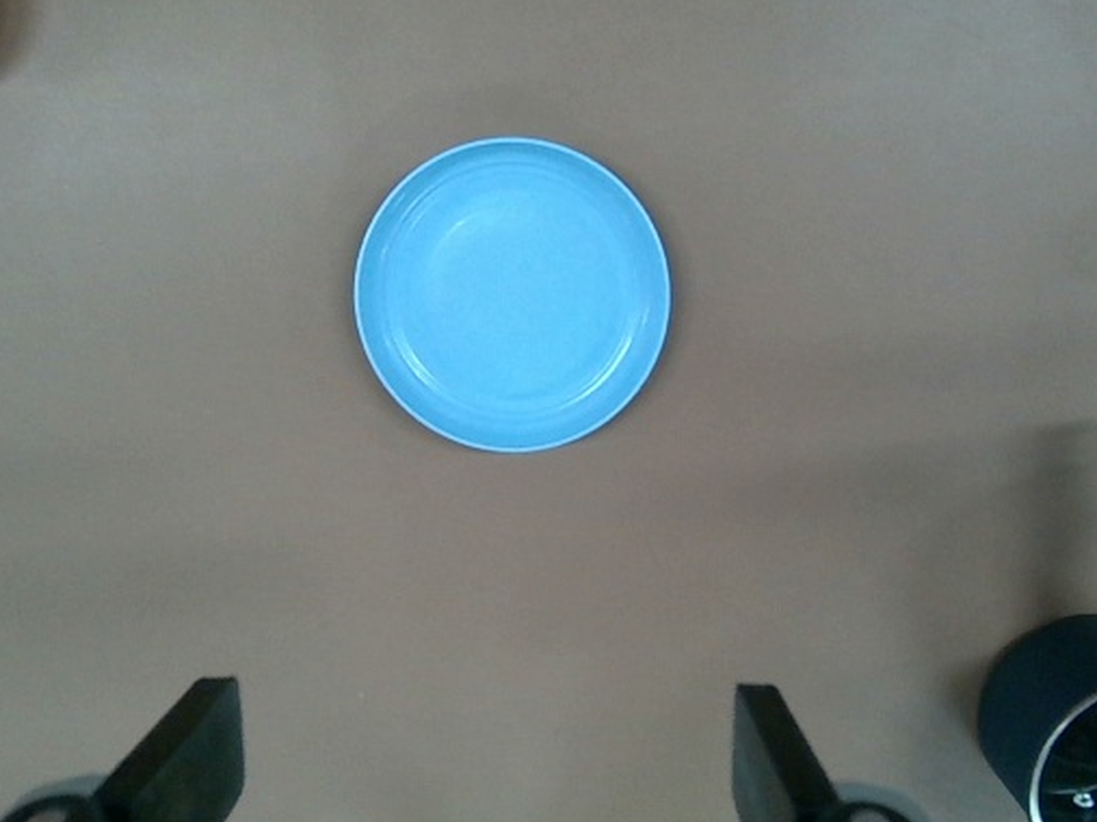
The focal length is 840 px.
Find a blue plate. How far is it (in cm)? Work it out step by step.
Location: (513, 282)
Opposite edges: (355, 295), (669, 295)
Apparent span = 669 − 355 = 314 px
True span ≈ 20.1 cm
Depth = focal length × true span / apparent span = 840 × 20.1 / 314 = 53.8 cm
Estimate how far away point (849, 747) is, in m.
0.634
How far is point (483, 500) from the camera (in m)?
0.586
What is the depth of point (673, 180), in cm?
53.6
